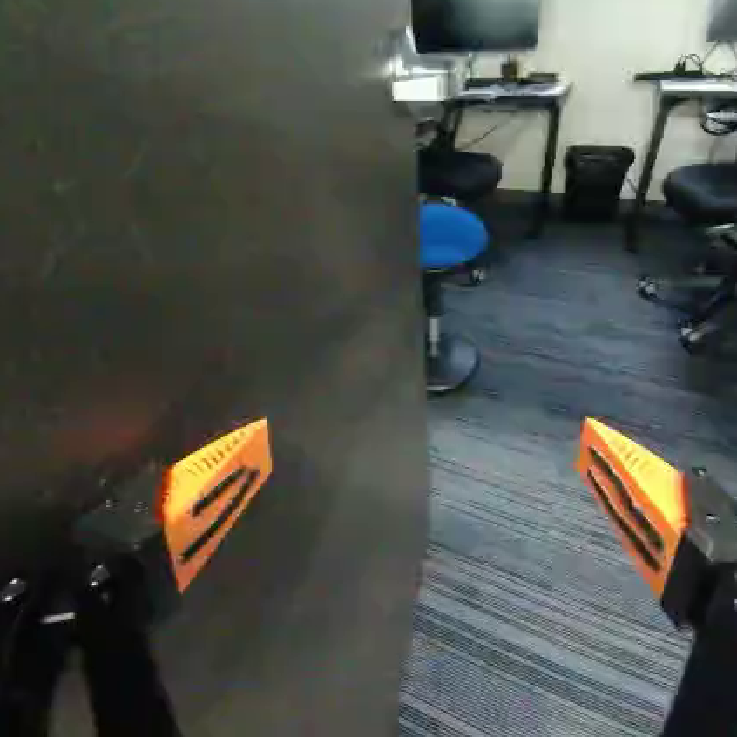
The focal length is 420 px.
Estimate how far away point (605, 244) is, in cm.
233.7
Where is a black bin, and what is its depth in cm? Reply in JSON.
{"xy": [596, 183], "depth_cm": 248.0}
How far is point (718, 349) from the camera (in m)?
1.564
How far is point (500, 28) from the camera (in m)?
2.274
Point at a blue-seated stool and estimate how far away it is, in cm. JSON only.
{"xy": [448, 237], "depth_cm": 118.5}
